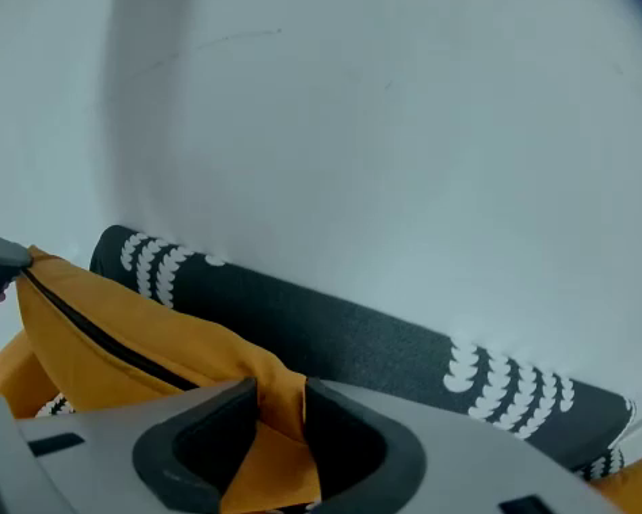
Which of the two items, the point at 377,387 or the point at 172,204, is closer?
the point at 377,387

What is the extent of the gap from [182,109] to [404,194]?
10.97 inches

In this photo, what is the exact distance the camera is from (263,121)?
0.191 meters

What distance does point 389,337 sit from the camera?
0.813 ft

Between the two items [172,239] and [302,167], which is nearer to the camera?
[302,167]

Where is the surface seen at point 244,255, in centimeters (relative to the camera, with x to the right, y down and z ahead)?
(-11.3, -0.3, 29.0)

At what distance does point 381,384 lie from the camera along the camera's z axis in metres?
0.239

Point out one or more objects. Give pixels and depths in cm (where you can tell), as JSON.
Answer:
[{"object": "backrest", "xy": [358, 326], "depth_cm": 25.6}, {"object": "cushion", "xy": [113, 331]}]

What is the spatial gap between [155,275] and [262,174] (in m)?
0.267

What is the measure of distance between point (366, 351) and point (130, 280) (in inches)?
17.78

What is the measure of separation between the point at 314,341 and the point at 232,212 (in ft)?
0.675

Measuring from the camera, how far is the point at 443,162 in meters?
0.175

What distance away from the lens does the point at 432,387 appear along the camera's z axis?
227 millimetres

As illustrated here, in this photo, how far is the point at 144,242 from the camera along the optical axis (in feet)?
1.016

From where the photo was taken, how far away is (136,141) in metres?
0.225

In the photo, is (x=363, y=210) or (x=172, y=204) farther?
(x=172, y=204)

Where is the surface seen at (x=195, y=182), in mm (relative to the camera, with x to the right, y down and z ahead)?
(-169, -109, 245)

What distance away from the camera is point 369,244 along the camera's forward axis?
0.234 meters
